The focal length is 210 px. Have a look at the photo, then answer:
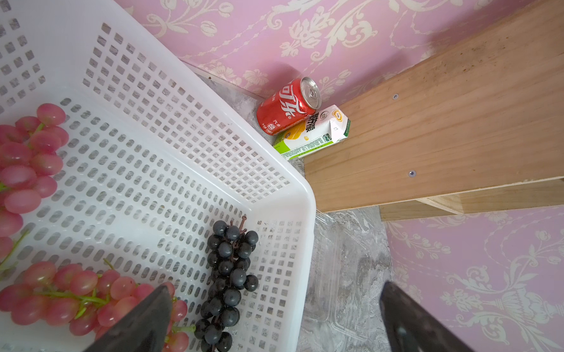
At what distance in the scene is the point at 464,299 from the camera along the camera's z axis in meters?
0.64

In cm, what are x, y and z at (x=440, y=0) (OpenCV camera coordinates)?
(22.0, -22.9, 29.9)

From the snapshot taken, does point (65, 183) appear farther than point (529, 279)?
No

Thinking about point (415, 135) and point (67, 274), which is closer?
point (67, 274)

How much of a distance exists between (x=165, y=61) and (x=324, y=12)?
0.741 ft

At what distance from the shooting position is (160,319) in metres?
0.09

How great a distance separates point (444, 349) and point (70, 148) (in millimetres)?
307

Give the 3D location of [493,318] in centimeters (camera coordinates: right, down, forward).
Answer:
(57.3, 36.0, 60.0)

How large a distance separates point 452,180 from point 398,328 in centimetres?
28.5

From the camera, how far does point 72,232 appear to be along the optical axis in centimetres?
19.9

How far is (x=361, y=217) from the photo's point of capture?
632 millimetres

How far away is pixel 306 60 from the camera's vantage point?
38.0cm

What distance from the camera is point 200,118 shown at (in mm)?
243

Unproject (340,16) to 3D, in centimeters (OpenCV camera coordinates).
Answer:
(8.3, -21.4, 30.5)

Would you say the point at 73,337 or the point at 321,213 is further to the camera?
the point at 321,213

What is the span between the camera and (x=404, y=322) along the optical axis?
8.0cm

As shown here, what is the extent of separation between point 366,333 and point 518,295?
416 millimetres

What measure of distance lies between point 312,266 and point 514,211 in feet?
1.93

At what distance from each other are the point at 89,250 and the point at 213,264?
12.7 centimetres

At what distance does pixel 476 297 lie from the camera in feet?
2.05

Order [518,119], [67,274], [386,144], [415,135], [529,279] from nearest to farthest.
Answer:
1. [67,274]
2. [518,119]
3. [415,135]
4. [386,144]
5. [529,279]

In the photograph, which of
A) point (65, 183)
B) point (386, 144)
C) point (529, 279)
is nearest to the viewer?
point (65, 183)

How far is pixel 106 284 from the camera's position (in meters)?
0.19
